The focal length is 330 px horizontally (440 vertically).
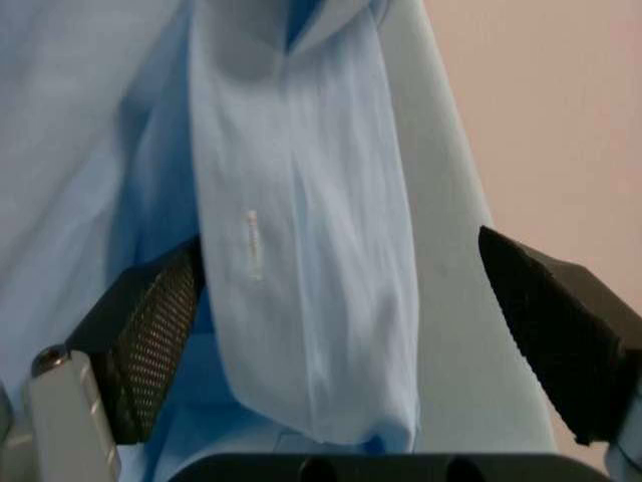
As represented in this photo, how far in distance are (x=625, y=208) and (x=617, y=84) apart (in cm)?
15.9

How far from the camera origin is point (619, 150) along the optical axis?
0.560 metres

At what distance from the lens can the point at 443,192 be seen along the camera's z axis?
487 mm

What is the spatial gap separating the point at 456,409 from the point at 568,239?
12.62 inches

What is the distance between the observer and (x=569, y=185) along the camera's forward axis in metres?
0.578

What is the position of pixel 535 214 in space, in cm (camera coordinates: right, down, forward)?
(39.2, -4.0, 59.0)

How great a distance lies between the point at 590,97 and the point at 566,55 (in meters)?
0.069

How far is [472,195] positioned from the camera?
489 mm

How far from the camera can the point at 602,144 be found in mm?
565

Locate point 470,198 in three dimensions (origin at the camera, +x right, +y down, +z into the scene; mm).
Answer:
(227, -51, 489)

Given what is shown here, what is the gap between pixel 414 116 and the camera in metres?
0.488

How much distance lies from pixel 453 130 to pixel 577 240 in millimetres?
300

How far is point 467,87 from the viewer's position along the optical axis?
603 millimetres

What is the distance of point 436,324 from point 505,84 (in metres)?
0.362

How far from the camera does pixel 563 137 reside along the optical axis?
0.576m

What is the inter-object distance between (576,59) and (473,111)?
176mm

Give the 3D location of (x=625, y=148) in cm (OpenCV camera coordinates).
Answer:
(52.5, -12.3, 55.8)

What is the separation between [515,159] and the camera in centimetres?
59.3
